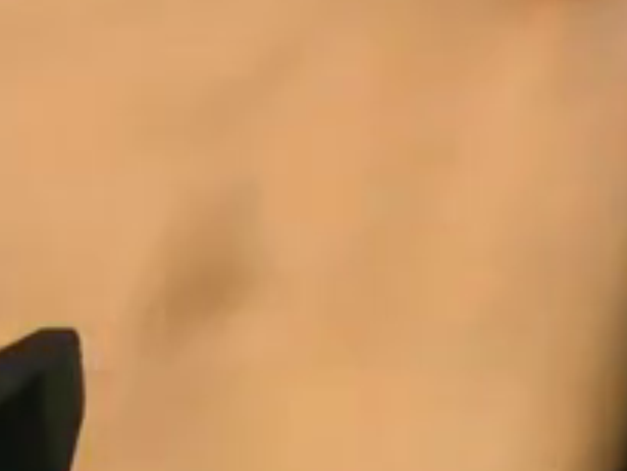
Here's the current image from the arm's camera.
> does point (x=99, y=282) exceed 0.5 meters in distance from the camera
no
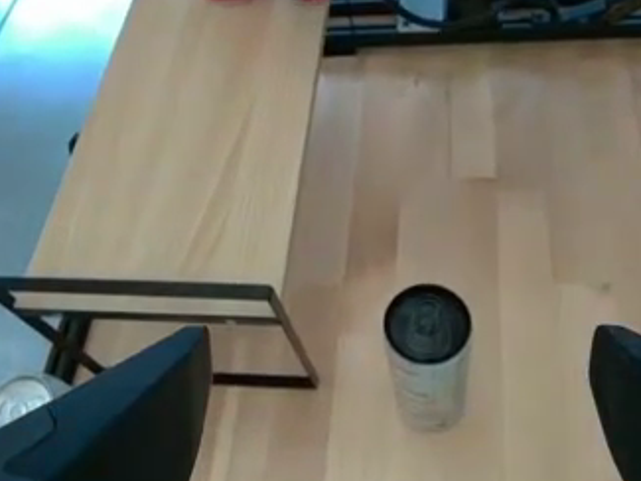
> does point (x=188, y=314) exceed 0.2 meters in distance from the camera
yes
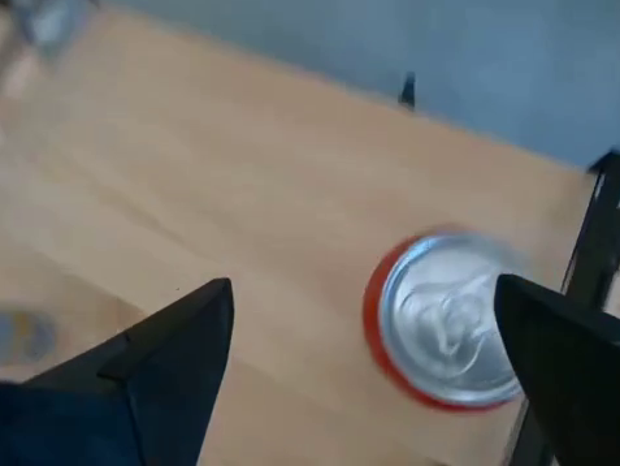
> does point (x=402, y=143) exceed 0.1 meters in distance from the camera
yes
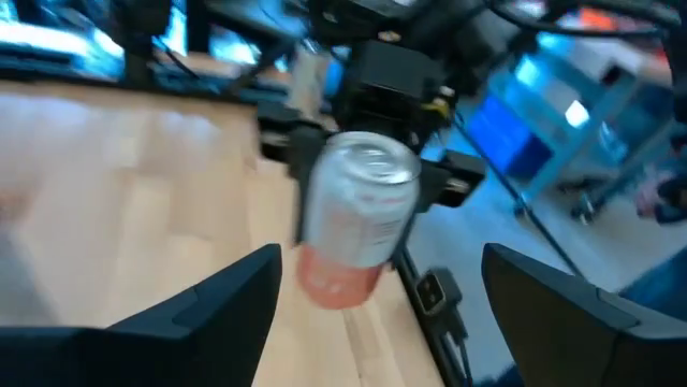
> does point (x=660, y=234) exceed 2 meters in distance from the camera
yes
